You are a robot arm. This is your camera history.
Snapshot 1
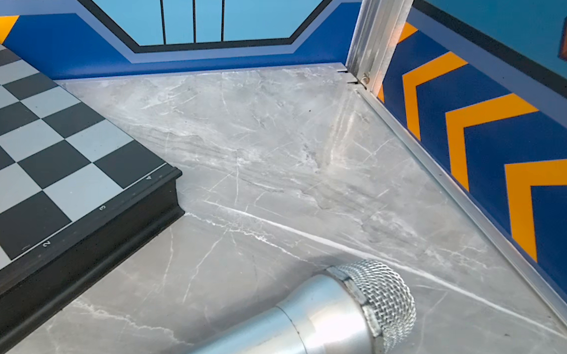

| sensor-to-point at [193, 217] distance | 24 cm. |
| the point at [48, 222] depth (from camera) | 17 cm. |
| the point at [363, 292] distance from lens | 16 cm. |
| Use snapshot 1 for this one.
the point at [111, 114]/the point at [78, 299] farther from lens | The point at [111, 114]. |
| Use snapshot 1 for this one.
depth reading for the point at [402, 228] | 27 cm. |
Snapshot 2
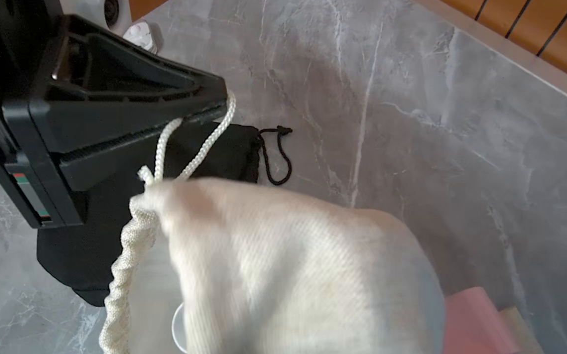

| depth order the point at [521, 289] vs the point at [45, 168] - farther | The point at [521, 289]. |
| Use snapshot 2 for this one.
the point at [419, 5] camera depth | 43 cm. |
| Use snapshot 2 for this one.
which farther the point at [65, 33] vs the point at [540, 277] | The point at [540, 277]. |
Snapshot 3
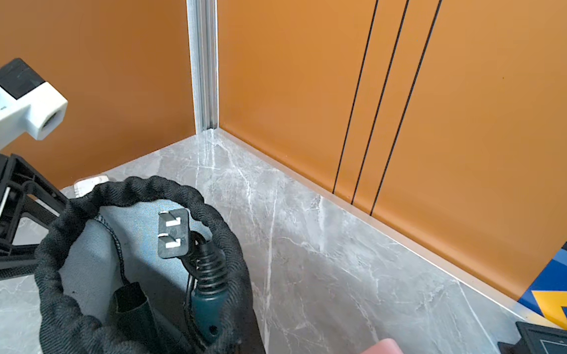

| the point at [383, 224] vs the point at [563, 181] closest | The point at [563, 181]. |
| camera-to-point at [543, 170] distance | 42 cm. |
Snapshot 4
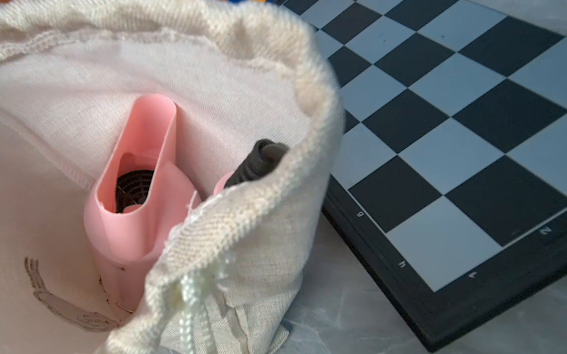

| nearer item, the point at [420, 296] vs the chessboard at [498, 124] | The point at [420, 296]. |
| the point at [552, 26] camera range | 29 cm. |
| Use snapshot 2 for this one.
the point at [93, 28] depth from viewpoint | 14 cm. |
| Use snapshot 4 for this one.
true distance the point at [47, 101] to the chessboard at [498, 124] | 23 cm. |
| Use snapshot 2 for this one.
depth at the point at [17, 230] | 32 cm. |
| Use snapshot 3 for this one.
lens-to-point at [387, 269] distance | 46 cm. |
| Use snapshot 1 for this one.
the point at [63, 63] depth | 37 cm. |
